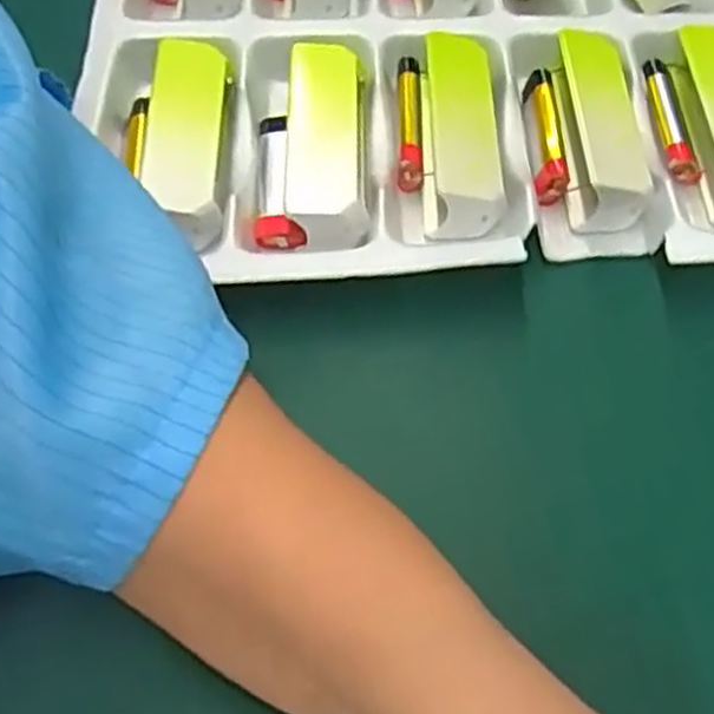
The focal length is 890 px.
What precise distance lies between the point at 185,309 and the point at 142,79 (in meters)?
0.135

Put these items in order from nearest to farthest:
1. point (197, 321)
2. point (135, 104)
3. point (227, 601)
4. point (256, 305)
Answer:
point (227, 601) → point (197, 321) → point (256, 305) → point (135, 104)

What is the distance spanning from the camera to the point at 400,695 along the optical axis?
0.183 m

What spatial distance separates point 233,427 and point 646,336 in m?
0.149

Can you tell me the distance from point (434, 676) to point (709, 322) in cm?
16.7

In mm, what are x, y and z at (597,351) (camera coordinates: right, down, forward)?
(82, -2, 296)

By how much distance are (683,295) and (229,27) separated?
19.8 centimetres

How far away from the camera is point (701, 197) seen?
31.8 centimetres

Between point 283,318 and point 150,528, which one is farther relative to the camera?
point 283,318

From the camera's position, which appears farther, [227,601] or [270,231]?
[270,231]

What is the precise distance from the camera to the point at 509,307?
30.0 centimetres

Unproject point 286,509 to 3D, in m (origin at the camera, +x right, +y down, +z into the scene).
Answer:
(-0.015, 0.033, 0.207)

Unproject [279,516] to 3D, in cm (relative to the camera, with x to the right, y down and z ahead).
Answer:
(-1.6, 3.4, 20.5)

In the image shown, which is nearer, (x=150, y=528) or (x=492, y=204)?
(x=150, y=528)

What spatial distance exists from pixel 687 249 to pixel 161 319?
16.7 centimetres

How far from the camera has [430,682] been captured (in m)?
0.182

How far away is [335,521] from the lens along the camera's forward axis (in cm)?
20.7

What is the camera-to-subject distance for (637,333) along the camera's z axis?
295 millimetres

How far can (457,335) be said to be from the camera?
0.975 feet

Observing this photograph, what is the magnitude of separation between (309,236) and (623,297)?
109 mm

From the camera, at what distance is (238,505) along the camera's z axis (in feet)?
0.673

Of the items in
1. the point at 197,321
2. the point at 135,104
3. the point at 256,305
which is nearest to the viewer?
the point at 197,321

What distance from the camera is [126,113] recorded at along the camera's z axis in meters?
0.334
